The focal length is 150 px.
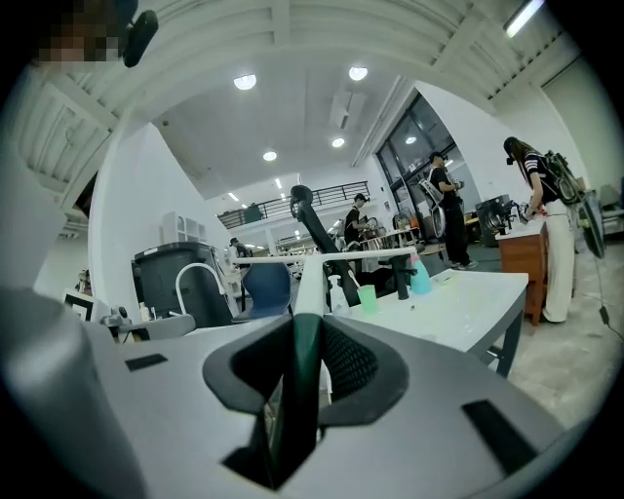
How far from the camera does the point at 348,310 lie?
1.637 feet

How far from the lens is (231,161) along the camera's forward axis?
4.584m

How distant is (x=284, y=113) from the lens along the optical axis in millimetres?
3373

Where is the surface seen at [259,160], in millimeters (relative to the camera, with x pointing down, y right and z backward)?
(-3254, -1916, -4983)

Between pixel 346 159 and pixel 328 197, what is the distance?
79.70 inches

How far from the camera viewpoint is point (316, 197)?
581.3 cm

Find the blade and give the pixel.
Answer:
(321, 256)

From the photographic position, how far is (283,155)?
5.041m

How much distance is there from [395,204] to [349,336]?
20.569ft

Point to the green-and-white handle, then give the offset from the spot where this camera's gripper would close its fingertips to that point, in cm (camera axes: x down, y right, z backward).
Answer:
(308, 291), offset (-1.5, 0.6, -1.0)

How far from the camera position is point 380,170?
5.169 metres

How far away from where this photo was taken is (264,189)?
5899 millimetres

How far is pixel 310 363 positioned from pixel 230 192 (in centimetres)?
686.8

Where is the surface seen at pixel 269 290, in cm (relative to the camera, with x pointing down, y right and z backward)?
(38.0, -34.1, -118.0)

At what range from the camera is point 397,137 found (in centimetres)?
382.5

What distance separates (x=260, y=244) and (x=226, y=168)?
10.745ft

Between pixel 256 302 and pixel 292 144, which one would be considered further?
pixel 292 144

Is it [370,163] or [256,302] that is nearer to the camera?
[256,302]

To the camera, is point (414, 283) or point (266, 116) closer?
point (414, 283)
